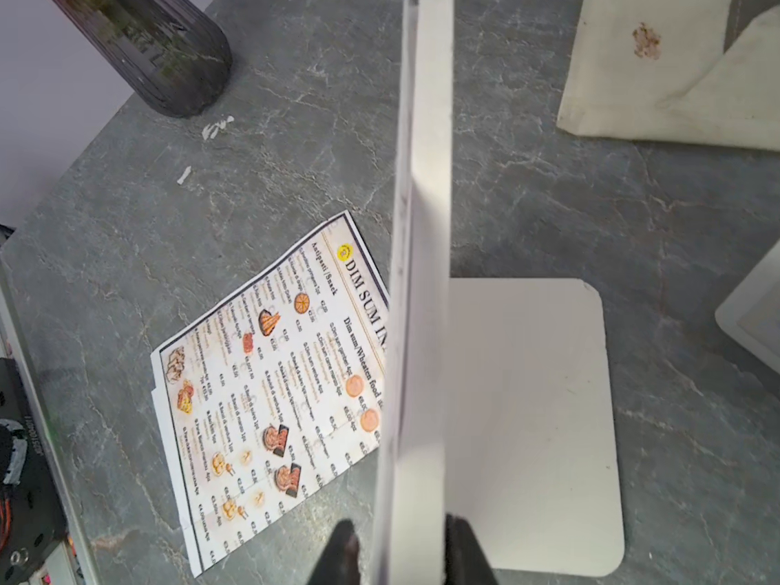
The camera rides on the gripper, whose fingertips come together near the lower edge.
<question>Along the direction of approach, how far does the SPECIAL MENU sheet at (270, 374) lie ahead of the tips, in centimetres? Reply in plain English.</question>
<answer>The SPECIAL MENU sheet at (270, 374) is 21.8 centimeters ahead.</answer>
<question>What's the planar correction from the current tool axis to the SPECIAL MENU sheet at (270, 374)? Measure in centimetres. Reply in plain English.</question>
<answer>The alignment correction needed for the SPECIAL MENU sheet at (270, 374) in the gripper frame is 9.5 centimeters to the left and 12.0 centimeters down.</answer>
